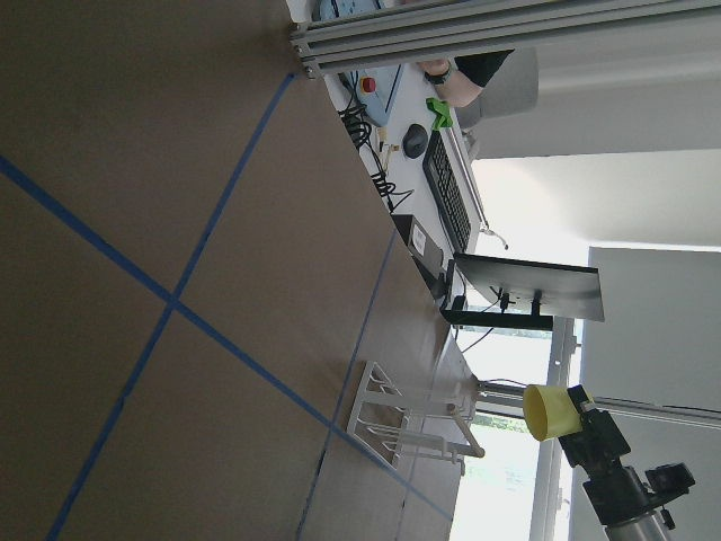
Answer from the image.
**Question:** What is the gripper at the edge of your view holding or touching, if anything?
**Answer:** The gripper is holding a yellow cup.

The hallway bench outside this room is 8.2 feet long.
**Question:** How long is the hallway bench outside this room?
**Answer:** The hallway bench is 8.2 feet long.

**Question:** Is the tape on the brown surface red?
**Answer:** No, the tape on the brown surface is blue.

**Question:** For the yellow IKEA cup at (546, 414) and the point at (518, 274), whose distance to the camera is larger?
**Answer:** the point at (518, 274)

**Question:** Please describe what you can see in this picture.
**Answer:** A tilted view shows a brown surface marked with crossing strips of tape, a white rack, a gripper with a cup, and a desk with a keyboard, mouse and monitor near bright windows.

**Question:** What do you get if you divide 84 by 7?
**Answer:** It's 12.

